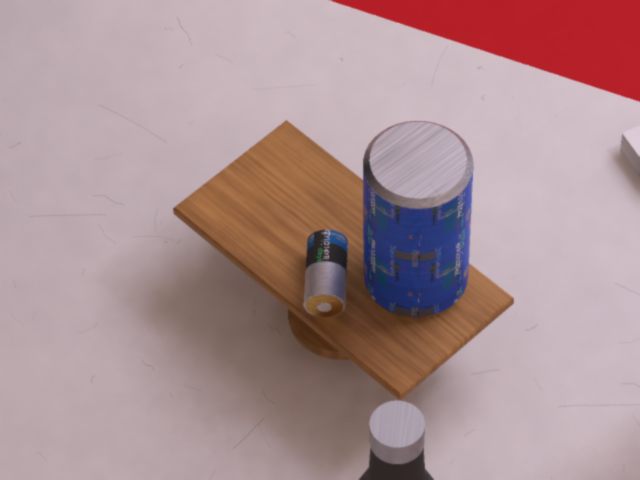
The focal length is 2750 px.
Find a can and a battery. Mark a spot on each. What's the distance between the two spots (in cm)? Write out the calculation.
Can: pixel (417, 218), depth ≈ 162.9 cm
Battery: pixel (326, 273), depth ≈ 170.7 cm
Difference across the image ≈ 6.3 cm
Depth difference = 170.7 - 162.9 = 7.8 cm
Total distance = √(difference across the image² + depth difference²) = √(6.3² + 7.8²) = 10.0 cm
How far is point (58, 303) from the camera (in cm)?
181.7
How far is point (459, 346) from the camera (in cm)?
170.8
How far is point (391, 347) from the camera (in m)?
1.71
